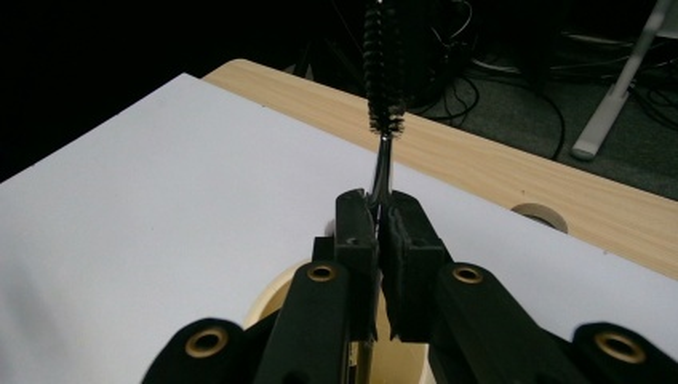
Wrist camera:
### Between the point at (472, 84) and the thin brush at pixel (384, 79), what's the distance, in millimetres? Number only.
1632

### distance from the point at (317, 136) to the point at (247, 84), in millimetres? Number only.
220

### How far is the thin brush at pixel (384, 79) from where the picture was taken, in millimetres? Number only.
92

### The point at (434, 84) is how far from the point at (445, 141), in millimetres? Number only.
1161

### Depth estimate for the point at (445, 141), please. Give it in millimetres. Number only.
395

